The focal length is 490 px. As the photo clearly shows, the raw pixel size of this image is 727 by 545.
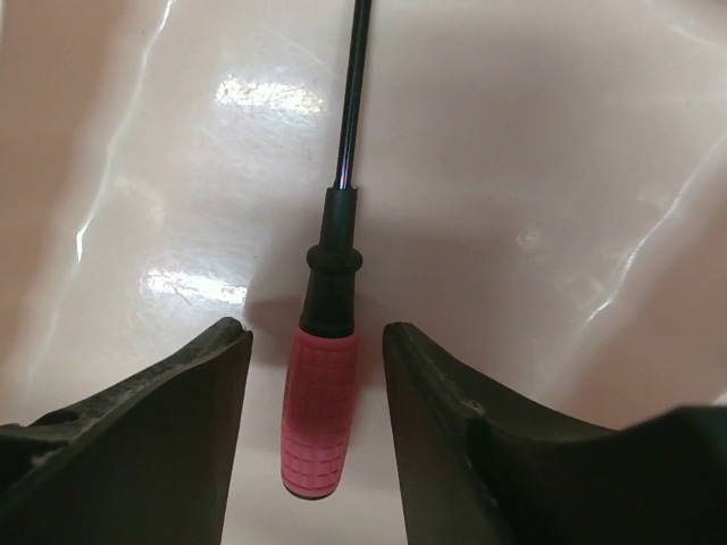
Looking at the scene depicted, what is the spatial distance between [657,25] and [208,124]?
4.60 inches

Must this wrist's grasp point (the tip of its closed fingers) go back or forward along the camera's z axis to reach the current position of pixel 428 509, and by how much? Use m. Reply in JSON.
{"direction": "back", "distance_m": 0.057}

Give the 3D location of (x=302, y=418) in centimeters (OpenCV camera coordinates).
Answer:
(-1.8, 4.3, 14.4)

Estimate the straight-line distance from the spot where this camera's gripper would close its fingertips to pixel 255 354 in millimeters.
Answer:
24

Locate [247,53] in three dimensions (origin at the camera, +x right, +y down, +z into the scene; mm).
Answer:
(-31, -59, 129)

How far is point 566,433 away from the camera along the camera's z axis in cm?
6.7

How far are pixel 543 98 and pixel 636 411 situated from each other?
0.102 meters

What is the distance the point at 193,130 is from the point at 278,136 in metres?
0.024

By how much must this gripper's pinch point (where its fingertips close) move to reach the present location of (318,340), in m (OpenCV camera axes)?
(0.002, 0.002, -0.009)

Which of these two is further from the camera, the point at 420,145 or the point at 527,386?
the point at 527,386

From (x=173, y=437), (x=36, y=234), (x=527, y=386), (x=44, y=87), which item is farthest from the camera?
(x=527, y=386)

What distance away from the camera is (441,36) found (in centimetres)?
12.7

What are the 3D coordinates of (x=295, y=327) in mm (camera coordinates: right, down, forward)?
(-21, 17, 153)

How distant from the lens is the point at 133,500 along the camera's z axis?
6.0cm

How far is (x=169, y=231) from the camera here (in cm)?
14.4

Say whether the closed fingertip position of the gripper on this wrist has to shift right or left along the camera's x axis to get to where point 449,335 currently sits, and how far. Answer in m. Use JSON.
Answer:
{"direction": "right", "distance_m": 0.041}

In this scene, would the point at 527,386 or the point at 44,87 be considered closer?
the point at 44,87

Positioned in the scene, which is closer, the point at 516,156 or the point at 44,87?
the point at 44,87

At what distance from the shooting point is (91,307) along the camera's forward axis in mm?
152

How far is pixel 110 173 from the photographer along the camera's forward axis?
138 millimetres

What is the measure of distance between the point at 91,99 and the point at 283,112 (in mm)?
52

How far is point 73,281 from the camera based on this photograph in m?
0.148

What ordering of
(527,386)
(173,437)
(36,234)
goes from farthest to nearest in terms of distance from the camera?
(527,386), (36,234), (173,437)

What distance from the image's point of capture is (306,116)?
5.27 inches

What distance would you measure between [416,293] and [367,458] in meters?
0.062

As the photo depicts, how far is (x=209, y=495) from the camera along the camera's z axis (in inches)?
3.86

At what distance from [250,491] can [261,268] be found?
8.5cm
